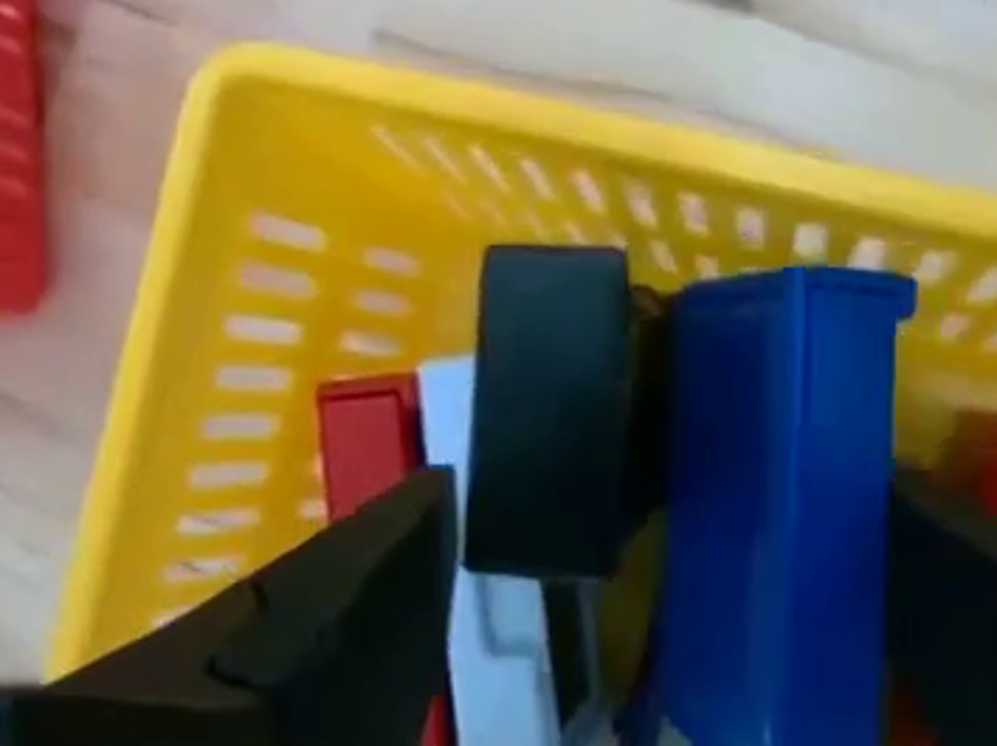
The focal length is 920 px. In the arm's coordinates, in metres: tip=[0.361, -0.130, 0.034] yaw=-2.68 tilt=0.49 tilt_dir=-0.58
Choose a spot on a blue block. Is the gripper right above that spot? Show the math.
Blue block: at (784, 516)
Spot straight below the gripper: (669, 506)
Offset right in the image ≈ 0.014 m
Offset up in the image ≈ 0.001 m
Image right, in the arm's axes = (cos(yaw), sin(yaw)) = (cos(-2.68), sin(-2.68)) = (-0.895, -0.445)
Image up, in the arm's axes = (-sin(yaw), cos(yaw)) = (0.445, -0.895)
Move = offset right · image right + offset up · image up = 0.014 · (-0.895, -0.445) + 0.001 · (0.445, -0.895) = (-0.012, -0.007) m
Goal = tip + move = (0.361, -0.130) + (-0.012, -0.007) = (0.349, -0.137) m
Distance to move = √((-0.012)² + (-0.007)²) = 0.014 m
Lined up (within 0.02 m)? 0.014 < 0.02, so yes
